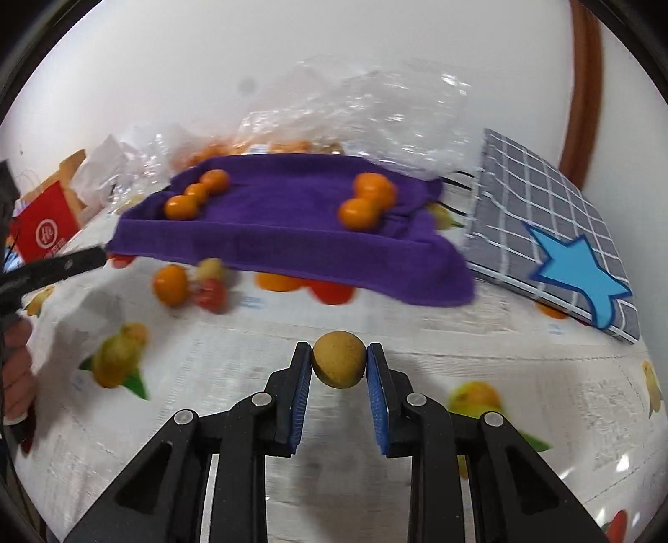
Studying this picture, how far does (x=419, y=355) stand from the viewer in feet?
0.484

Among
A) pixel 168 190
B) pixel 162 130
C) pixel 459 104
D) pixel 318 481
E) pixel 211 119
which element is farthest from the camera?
pixel 211 119

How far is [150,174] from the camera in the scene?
361 mm

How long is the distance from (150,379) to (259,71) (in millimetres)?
567

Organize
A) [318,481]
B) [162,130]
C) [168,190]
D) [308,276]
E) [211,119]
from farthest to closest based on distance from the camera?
1. [211,119]
2. [162,130]
3. [168,190]
4. [308,276]
5. [318,481]

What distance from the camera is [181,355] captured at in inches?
5.72

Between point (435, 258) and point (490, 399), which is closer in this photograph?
point (490, 399)

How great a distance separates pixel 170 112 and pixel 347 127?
0.494m

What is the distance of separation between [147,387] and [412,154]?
14.96 inches

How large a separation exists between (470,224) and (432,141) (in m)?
0.146

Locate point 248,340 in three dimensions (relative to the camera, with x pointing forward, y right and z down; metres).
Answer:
(0.158, -0.056, 0.044)

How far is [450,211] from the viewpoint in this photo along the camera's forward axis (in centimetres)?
29.8

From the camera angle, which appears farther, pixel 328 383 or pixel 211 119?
pixel 211 119

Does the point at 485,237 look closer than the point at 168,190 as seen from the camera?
Yes

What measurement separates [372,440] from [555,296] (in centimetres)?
18.8

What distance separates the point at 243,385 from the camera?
132 mm

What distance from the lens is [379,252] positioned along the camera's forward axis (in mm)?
177

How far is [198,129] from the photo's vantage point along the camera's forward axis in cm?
50.2

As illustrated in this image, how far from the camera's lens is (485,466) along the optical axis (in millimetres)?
46

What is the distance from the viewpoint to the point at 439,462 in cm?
4.7

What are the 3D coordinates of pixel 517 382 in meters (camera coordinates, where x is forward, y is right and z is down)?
(0.125, 0.120, 0.071)

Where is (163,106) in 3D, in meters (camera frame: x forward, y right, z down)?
(0.461, -0.445, -0.440)

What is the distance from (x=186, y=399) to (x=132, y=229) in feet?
0.679
